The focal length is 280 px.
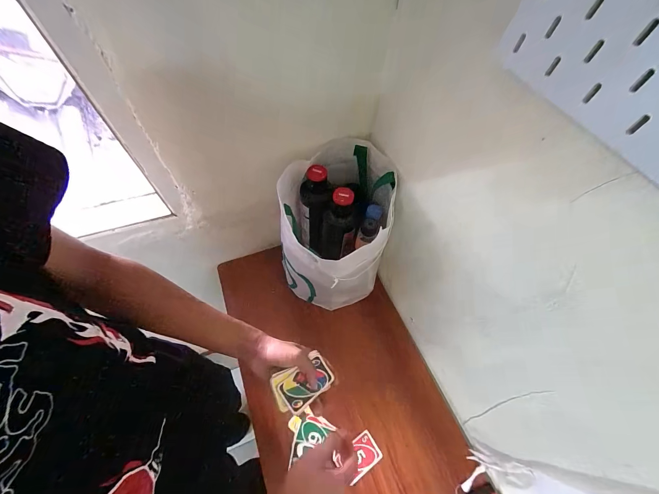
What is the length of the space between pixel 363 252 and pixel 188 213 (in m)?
0.37

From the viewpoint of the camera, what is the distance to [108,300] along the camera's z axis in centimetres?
36.3

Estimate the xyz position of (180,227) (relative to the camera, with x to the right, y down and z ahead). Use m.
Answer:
(-0.320, -0.042, 0.600)

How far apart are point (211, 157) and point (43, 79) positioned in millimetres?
704

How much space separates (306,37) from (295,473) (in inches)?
20.32

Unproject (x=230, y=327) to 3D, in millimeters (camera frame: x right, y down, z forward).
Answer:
(-156, 127, 439)

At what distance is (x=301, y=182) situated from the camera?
0.57 metres

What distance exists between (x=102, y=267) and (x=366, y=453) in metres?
0.57

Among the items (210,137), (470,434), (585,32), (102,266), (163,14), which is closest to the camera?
(585,32)

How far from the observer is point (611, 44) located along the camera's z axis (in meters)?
0.20

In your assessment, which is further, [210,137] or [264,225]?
[264,225]

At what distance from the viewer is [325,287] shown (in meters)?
0.58

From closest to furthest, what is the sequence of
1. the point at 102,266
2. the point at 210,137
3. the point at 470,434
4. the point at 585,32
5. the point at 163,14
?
1. the point at 585,32
2. the point at 163,14
3. the point at 102,266
4. the point at 210,137
5. the point at 470,434

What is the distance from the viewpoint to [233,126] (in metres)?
0.45

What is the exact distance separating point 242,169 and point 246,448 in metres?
1.08

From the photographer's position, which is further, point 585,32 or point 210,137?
point 210,137

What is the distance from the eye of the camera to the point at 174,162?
20.95 inches

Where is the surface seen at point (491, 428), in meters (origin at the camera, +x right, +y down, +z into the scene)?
(0.294, 0.329, 0.506)

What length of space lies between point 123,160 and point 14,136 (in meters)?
1.31

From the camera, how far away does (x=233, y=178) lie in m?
0.57

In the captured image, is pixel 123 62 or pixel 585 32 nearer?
pixel 585 32

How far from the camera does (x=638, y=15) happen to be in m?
0.18

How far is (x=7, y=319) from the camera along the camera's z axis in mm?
182
